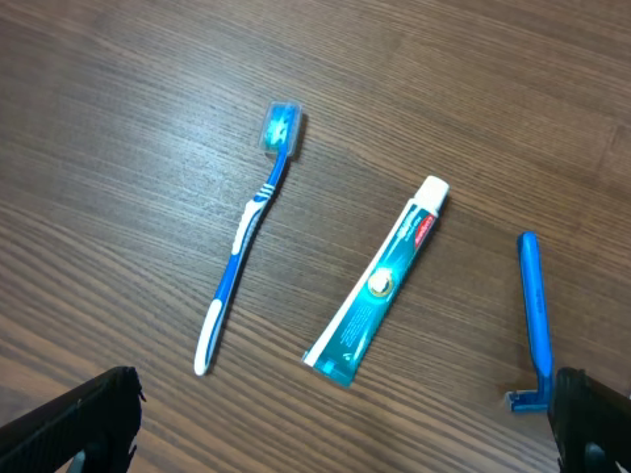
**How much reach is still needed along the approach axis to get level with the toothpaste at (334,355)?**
0.139 metres.

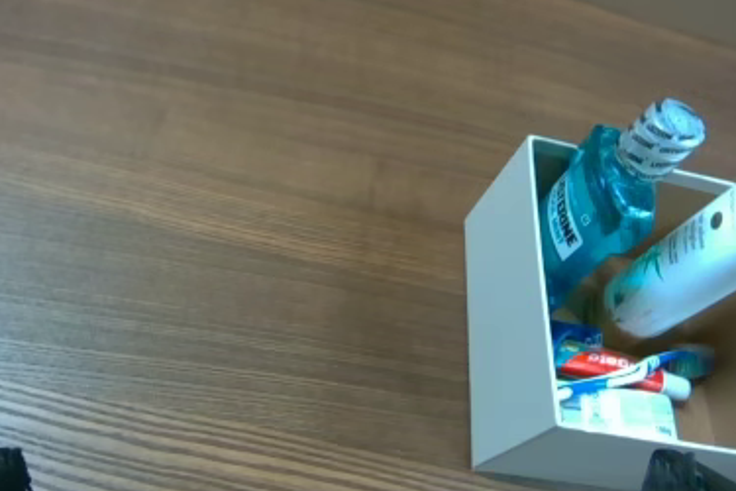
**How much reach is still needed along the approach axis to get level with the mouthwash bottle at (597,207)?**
0.261 metres.

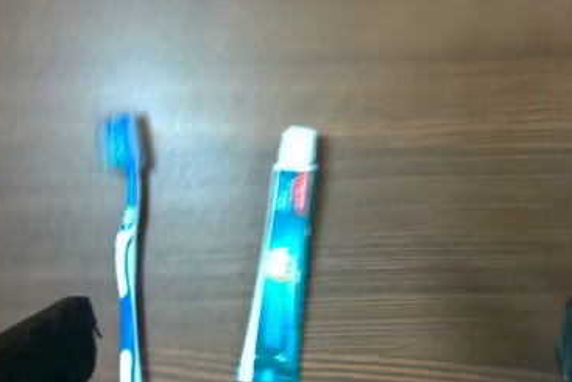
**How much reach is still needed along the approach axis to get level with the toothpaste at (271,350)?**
0.130 metres.

